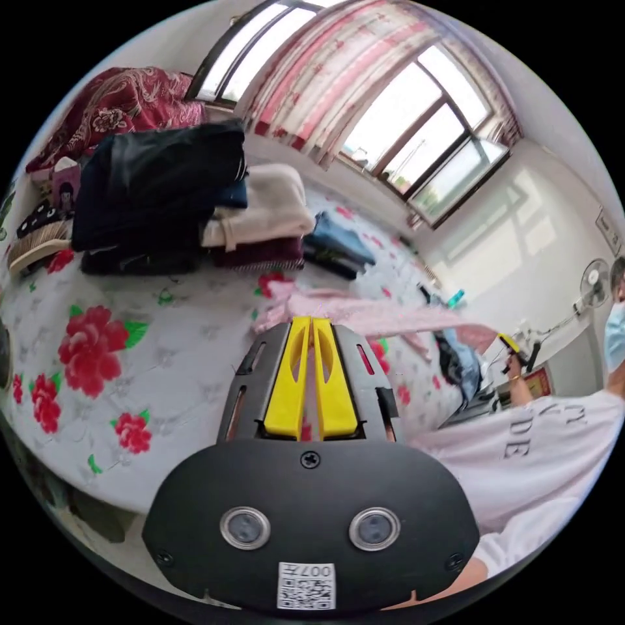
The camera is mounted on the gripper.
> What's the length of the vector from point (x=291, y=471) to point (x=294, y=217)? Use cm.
roughly 45.5 cm
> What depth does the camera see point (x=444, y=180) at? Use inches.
roughly 56.9 in
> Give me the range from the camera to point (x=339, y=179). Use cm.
roughly 140.3 cm
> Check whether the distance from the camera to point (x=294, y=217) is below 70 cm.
yes
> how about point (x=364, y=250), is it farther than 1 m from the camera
no
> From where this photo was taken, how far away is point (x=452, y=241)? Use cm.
roughly 168.9 cm
